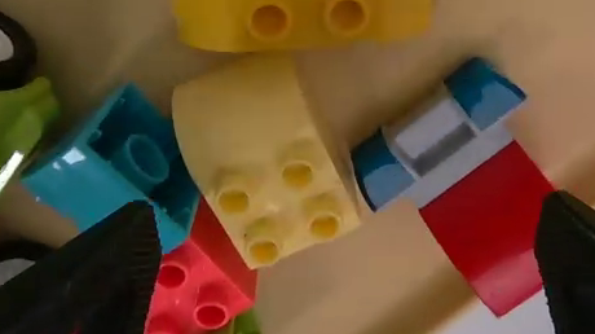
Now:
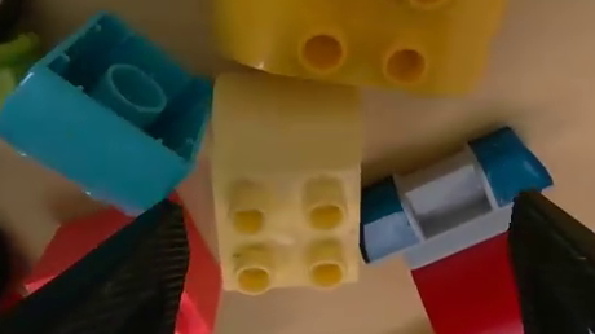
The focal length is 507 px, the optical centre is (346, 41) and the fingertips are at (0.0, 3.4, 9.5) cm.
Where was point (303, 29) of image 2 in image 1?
[247, 5]
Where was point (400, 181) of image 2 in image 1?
[387, 131]
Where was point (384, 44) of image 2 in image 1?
[322, 1]
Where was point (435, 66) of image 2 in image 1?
[374, 10]
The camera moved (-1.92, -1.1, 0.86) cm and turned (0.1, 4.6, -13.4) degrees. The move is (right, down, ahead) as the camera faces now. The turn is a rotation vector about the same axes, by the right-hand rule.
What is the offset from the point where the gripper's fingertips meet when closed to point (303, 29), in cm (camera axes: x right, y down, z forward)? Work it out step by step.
Same point in image 1: (247, 5)
Lens distortion: small
Corrected for the turn = (247, 5) rotated by (-0.1, -4.6, 13.4) degrees = (216, -22)
Parallax in x = 216 − 303 = -87 px
Pixels from centre = 216 − 346 = -130 px
Depth = (focal length × move right − pixels from centre × move ahead) / parallax = (507 × (-1.92) − (-130) × 0.86) / (-87) = (-973.44 − (-111.8)) / (-87) = -861.64 / (-87) = 9.9 cm
Right of the camera = (x − centre x) × depth / focal length = (303 − 346) × 9.9 / 507 = -0.8 cm
Down from the camera = (y − centre y) × depth / focal length = (29 − 41) × 9.9 / 507 = -0.2 cm
Offset = (right, down, depth) − fingertips = (-0.8, -0.2, 9.9) − (0.0, 3.4, 9.5) = (-0.8, -3.6, 0.4) cm
Between the fingers? no
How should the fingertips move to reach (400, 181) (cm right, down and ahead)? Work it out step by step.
Same point in image 1: (387, 131)
Lens distortion: small
Corrected for the turn = (387, 131) rotated by (-0.1, -4.6, 13.4) degrees = (325, 134)
Parallax in x = 325 − 400 = -75 px
Pixels from centre = 325 − 346 = -21 px
Depth = (focal length × move right − pixels from centre × move ahead) / parallax = (507 × (-1.92) − (-21) × 0.86) / (-75) = (-973.44 − (-18.06)) / (-75) = -955.38 / (-75) = 12.7 cm
Right of the camera = (x − centre x) × depth / focal length = (400 − 346) × 12.7 / 507 = 1.4 cm
Down from the camera = (y − centre y) × depth / focal length = (181 − 41) × 12.7 / 507 = 3.5 cm
Offset = (right, down, depth) − fingertips = (1.4, 3.5, 12.7) − (0.0, 3.4, 9.5) = (1.4, 0.1, 3.2) cm
Between the fingers? no
